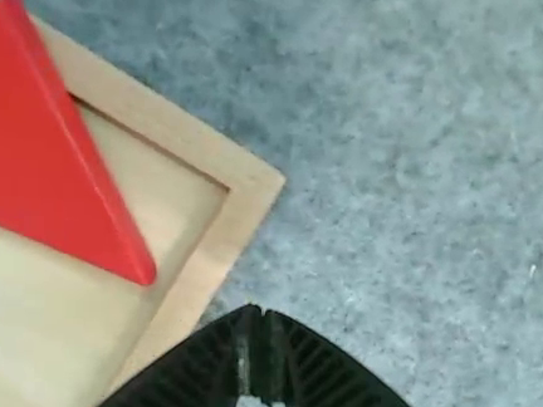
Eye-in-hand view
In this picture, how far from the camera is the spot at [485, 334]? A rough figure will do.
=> about 15 centimeters
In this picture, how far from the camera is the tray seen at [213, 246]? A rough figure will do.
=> about 14 centimeters
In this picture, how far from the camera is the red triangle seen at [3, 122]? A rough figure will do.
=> about 12 centimeters
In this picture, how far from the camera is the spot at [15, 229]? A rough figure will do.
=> about 13 centimeters
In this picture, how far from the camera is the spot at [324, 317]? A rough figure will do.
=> about 15 centimeters
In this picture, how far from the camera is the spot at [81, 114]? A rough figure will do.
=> about 14 centimeters
